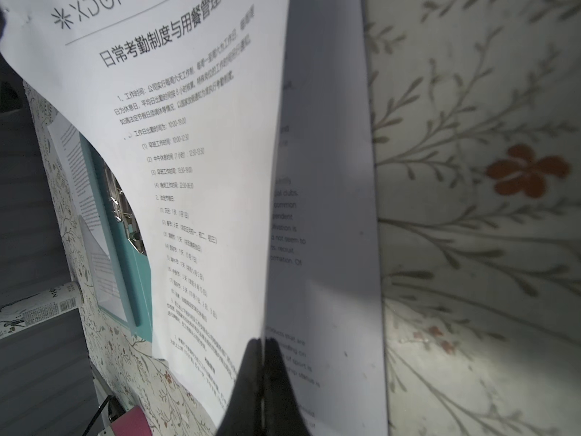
In camera coordinates, the spot at (95,33) has a depth of 4.9 inches.
In camera coordinates, the spot at (224,254) has a depth of 5.1 inches.
In camera coordinates, the spot at (18,267) has a depth of 20.0 inches.
In camera coordinates, the spot at (441,273) has a depth of 3.6 inches.
In camera coordinates, the spot at (491,297) has a depth of 3.4 inches.
